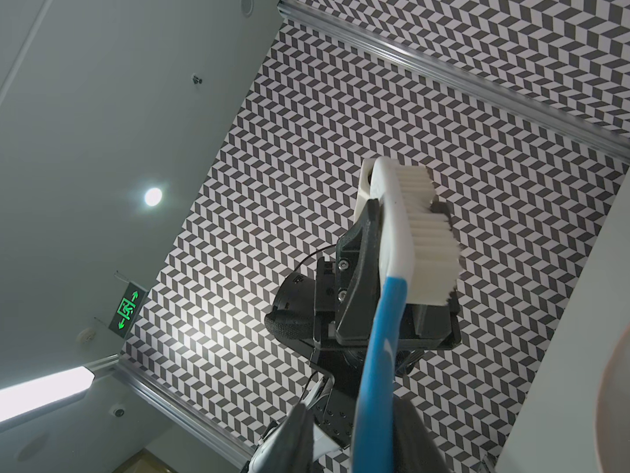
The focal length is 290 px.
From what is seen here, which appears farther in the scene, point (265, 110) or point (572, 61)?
point (265, 110)

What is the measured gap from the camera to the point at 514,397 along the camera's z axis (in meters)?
0.60

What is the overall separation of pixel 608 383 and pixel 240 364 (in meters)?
0.68

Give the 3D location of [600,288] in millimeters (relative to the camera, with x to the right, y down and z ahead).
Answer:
(480, 81, 475)

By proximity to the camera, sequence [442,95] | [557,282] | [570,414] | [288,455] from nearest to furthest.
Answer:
[288,455] < [570,414] < [557,282] < [442,95]

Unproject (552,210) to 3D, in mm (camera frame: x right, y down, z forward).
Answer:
(528, -54, 633)

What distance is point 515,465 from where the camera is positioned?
0.48m

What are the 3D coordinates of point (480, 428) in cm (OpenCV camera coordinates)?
(34.9, 37.6, 60.6)

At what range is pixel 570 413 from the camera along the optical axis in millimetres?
426

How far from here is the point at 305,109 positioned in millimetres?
775

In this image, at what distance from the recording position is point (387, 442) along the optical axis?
68mm

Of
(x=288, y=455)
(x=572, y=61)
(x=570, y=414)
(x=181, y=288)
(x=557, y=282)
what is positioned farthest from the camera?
(x=181, y=288)

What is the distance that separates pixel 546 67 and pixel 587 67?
6.5cm

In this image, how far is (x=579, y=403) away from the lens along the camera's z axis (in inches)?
16.51

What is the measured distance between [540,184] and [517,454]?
0.51 metres

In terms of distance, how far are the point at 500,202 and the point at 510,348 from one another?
300 millimetres

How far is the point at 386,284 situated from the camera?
108 millimetres

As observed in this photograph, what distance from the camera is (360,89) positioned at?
2.462 feet

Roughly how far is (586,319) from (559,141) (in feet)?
1.26

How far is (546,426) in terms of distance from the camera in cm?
45.9

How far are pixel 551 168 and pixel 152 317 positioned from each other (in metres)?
1.03

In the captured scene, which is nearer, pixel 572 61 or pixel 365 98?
pixel 572 61
